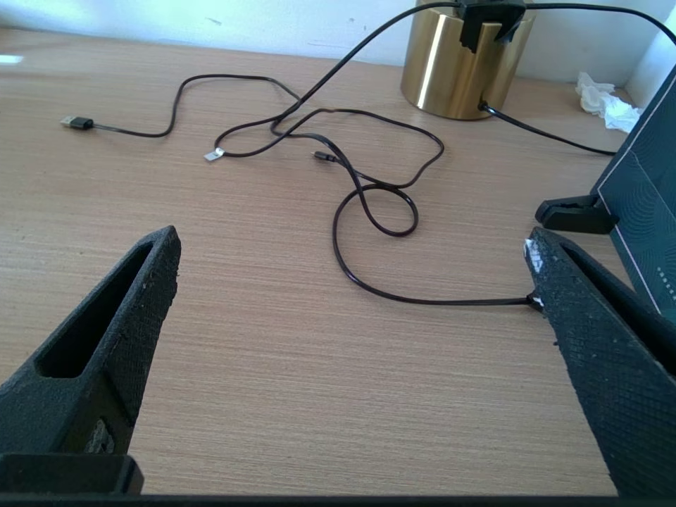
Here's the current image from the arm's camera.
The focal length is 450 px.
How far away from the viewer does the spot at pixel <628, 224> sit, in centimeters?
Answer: 40 cm
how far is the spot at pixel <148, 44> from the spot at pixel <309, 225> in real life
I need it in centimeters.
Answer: 37 cm
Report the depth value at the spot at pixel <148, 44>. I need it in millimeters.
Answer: 566 mm
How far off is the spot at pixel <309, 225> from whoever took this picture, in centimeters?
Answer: 39 cm
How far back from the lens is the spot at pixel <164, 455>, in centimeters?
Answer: 25 cm
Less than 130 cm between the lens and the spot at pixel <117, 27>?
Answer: yes
